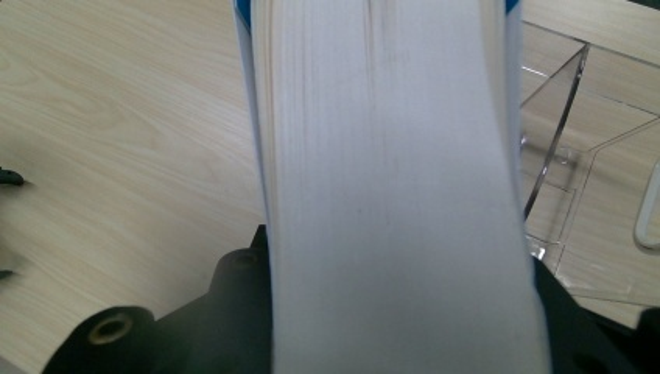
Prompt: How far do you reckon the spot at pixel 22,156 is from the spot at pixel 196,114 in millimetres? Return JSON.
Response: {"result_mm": 200}

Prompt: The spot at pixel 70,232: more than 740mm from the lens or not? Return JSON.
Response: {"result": false}

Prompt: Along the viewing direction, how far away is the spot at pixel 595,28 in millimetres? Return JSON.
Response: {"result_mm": 359}

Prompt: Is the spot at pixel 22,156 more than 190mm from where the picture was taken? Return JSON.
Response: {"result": true}

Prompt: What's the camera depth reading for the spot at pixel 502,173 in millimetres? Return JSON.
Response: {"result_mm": 69}

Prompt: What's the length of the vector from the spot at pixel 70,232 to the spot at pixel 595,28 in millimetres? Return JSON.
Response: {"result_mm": 592}

